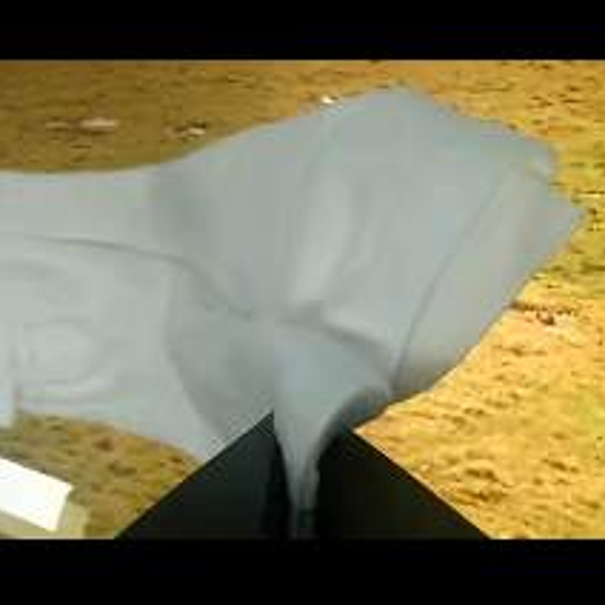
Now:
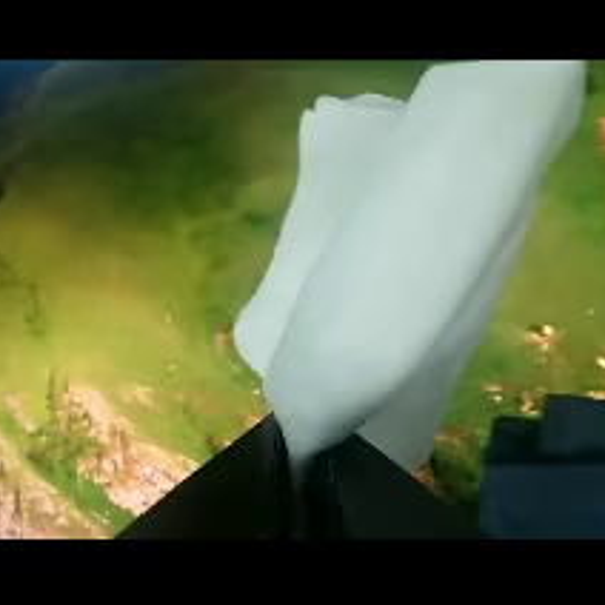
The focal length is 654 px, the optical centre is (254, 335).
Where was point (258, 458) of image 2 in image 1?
on the gripper
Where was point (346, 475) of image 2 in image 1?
on the gripper
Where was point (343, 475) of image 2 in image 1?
on the gripper
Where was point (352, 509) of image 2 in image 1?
on the gripper
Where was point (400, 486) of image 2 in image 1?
on the gripper
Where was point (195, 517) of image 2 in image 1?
on the gripper
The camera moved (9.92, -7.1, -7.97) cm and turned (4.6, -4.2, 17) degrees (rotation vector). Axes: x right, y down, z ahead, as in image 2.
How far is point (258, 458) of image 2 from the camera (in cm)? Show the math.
Same point in image 1: it moves with the camera, so can't triangulate
Depth by eye ≈ 13.2 cm
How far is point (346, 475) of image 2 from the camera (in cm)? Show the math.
Same point in image 1: it moves with the camera, so can't triangulate
Depth by eye ≈ 12.7 cm
